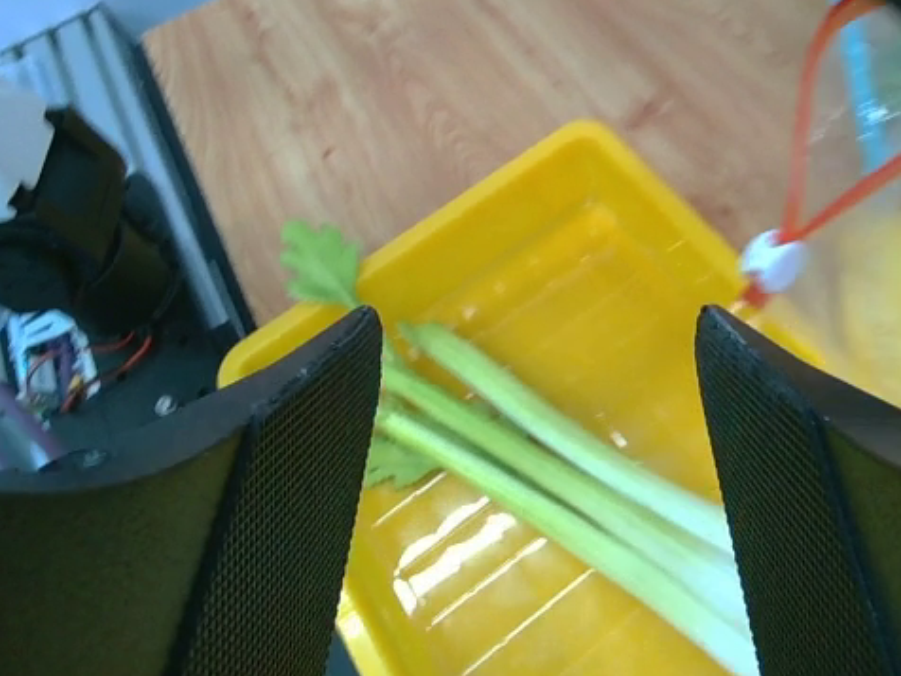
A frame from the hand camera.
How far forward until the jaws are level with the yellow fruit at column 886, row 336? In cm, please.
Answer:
11.2 cm
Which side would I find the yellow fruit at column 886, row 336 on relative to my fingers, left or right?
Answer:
right
